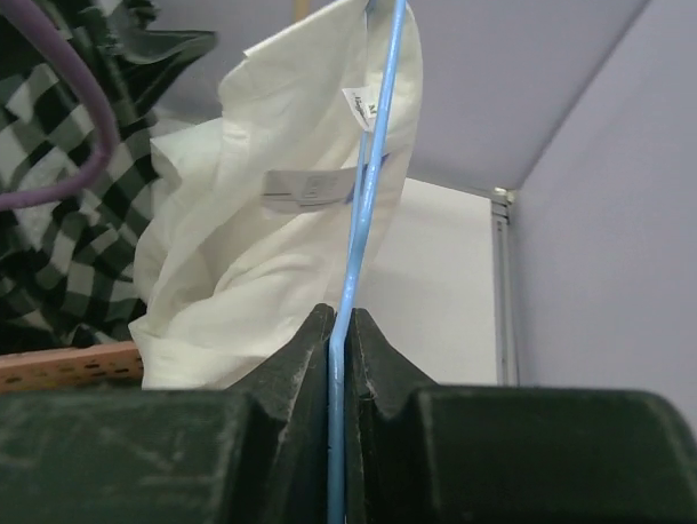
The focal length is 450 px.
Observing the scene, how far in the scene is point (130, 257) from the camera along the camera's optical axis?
61.0 centimetres

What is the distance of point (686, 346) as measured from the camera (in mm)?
419

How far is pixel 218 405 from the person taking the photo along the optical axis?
0.033 metres

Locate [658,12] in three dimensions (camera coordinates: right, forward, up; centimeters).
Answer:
(39.4, 56.3, 31.7)

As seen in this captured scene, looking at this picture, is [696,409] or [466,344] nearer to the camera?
[696,409]

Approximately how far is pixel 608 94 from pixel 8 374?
79.9 centimetres

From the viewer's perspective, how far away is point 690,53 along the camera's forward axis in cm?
49.3

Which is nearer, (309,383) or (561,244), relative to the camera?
(309,383)

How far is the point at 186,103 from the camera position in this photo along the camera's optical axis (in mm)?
840

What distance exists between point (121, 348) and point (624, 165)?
0.624 metres

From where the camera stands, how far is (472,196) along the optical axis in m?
0.872

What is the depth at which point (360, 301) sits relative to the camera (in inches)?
27.43

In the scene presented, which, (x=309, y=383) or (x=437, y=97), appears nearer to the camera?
(x=309, y=383)

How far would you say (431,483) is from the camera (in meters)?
0.032

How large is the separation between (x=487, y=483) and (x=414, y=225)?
0.781m

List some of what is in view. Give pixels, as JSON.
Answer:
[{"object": "hanger", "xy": [376, 159]}]

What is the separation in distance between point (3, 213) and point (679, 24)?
75.2 centimetres

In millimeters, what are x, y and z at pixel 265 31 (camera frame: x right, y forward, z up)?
(-132, 706, 366)
